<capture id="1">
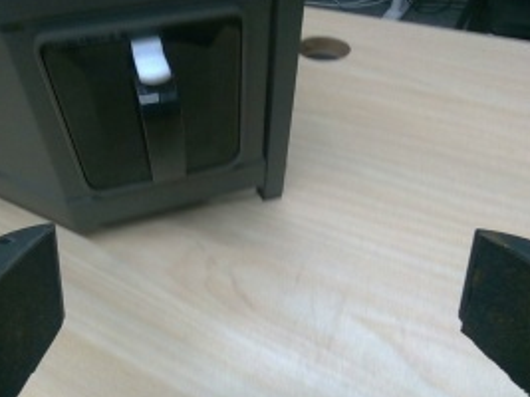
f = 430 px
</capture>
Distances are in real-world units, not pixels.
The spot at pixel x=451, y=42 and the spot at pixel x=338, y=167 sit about 19.2cm from each other.
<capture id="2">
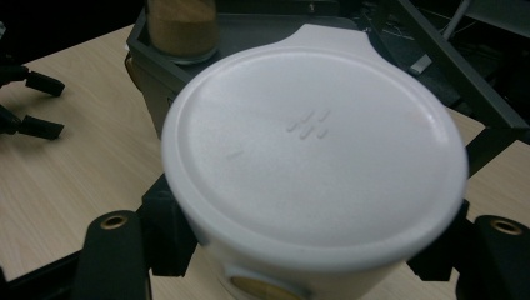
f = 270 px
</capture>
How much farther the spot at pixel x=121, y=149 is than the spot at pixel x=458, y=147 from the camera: 26.4cm.
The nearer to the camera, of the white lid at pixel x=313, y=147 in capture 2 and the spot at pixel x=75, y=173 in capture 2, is the white lid at pixel x=313, y=147 in capture 2.
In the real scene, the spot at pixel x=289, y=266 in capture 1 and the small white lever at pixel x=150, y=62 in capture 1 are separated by 11.6cm, point to point.
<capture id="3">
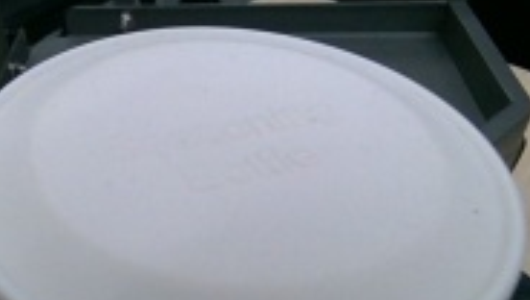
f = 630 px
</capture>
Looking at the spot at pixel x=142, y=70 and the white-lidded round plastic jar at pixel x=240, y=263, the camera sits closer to the white-lidded round plastic jar at pixel x=240, y=263.
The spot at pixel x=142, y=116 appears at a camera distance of 7.5cm.
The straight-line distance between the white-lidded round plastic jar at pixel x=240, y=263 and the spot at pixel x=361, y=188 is 1.8cm.
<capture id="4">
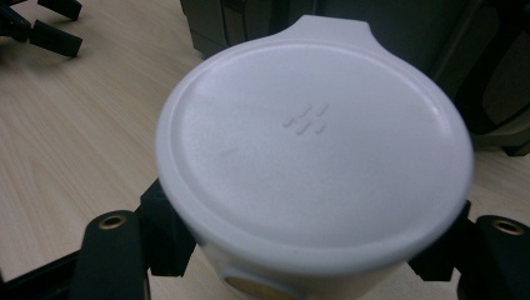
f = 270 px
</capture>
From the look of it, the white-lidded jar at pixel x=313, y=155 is 7.1cm from the camera.
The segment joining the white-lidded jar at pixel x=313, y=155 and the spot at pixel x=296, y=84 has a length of 2.6cm.
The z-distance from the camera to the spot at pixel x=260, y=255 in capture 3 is 6.1cm.
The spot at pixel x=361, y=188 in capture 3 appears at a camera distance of 7.1cm.
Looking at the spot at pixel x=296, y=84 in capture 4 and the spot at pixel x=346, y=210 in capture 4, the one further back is the spot at pixel x=296, y=84 in capture 4.
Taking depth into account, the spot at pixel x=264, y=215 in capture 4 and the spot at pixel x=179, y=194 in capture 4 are 2.1cm apart.
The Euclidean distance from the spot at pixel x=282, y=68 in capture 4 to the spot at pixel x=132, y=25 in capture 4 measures 31.4cm.
